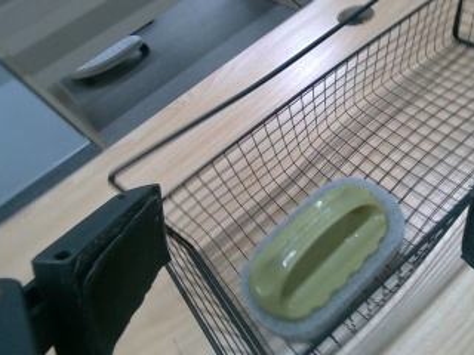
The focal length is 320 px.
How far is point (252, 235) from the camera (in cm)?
28.5
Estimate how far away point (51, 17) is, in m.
1.039
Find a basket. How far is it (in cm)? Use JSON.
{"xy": [425, 111], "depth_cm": 31.2}
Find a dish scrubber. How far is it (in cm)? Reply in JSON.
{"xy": [323, 255], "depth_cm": 21.8}
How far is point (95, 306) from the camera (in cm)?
6.0
